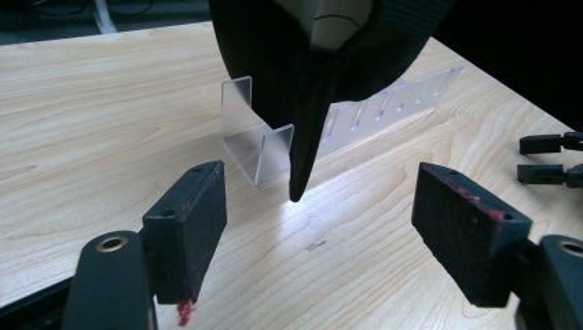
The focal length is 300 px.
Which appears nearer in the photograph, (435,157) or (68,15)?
(435,157)

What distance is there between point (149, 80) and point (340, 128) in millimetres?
215

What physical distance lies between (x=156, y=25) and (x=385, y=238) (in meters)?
1.649

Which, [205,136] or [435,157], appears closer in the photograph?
[205,136]

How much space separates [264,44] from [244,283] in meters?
0.175

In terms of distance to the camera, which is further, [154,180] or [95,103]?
[95,103]

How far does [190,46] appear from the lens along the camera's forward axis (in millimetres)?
380

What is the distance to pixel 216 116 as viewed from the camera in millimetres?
312

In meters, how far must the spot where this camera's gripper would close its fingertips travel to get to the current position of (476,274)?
0.058

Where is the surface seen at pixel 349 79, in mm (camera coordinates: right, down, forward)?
(23, -36, 121)

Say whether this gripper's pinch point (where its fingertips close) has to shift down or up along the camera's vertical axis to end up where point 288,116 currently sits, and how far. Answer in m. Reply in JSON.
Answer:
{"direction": "up", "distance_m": 0.046}

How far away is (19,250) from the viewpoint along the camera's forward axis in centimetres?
19.6

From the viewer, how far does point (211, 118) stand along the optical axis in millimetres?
308

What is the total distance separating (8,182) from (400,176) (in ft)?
1.121

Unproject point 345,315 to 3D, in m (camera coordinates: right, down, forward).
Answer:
(0.039, 0.108, 0.215)

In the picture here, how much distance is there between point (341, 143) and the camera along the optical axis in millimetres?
315

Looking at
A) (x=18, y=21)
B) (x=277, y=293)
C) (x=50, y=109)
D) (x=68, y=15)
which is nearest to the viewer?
(x=277, y=293)

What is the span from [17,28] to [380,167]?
1663 mm

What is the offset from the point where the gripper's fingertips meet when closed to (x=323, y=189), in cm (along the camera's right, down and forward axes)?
(2.0, 1.6, 17.0)

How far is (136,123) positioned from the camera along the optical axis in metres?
0.283

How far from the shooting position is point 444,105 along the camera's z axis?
1.377ft

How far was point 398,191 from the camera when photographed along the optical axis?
300mm

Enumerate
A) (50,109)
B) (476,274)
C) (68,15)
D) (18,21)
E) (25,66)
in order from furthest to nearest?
(68,15) → (18,21) → (25,66) → (50,109) → (476,274)

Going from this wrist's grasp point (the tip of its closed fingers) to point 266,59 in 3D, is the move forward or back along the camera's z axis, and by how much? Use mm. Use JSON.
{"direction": "forward", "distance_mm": 112}

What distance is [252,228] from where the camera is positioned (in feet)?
0.792

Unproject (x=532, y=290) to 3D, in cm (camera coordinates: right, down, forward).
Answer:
(5.0, 2.6, 6.2)

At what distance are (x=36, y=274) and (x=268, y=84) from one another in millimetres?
206
